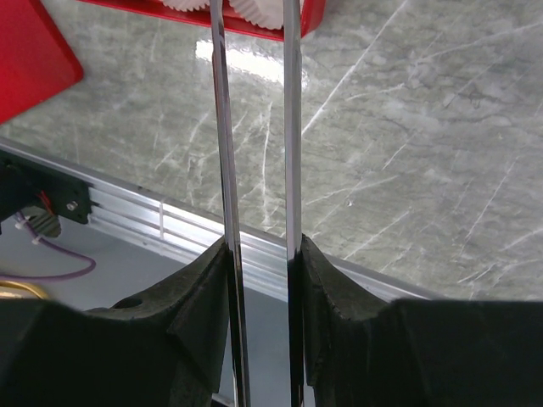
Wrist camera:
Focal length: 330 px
What's the distance to the surface at <127, 39> from the camera position?
[a] 29.9 centimetres
[b] 50.5 centimetres
Answer: [a] 29.9 centimetres
whats closer to the camera the surface at <433, 370> or the surface at <205, 213>
[a] the surface at <433, 370>
[b] the surface at <205, 213>
Answer: [a] the surface at <433, 370>
How far back from the lens is the surface at <81, 155>?
[a] 12.3 centimetres
[b] 70.7 centimetres
[c] 22.1 centimetres
[d] 39.5 centimetres
Answer: [d] 39.5 centimetres
